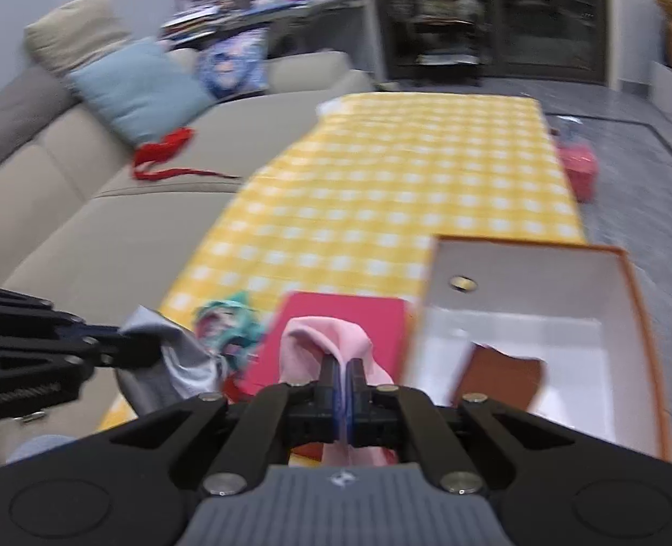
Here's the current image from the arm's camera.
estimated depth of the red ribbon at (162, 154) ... 102.2 cm
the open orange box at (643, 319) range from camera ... 28.1 cm
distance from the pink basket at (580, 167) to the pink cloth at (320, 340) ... 136.0 cm
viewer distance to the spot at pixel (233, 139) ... 107.7 cm
